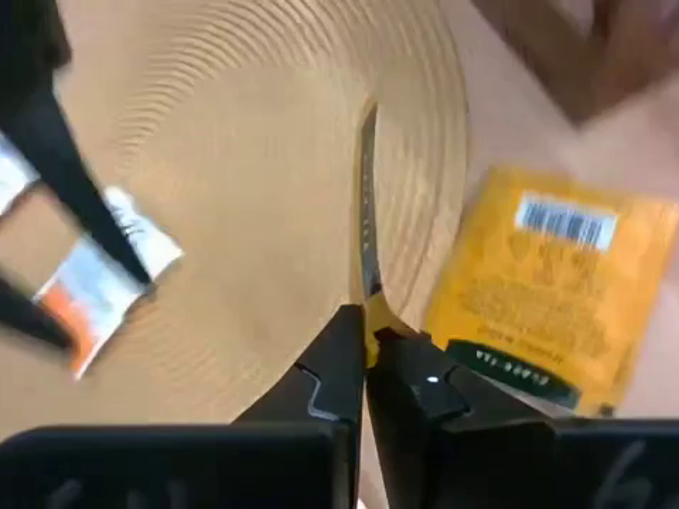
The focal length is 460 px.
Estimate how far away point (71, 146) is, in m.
0.114
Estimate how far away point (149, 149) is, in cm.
25.3
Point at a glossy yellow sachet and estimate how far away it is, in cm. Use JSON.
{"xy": [545, 294], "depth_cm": 15.3}
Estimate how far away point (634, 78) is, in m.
0.154
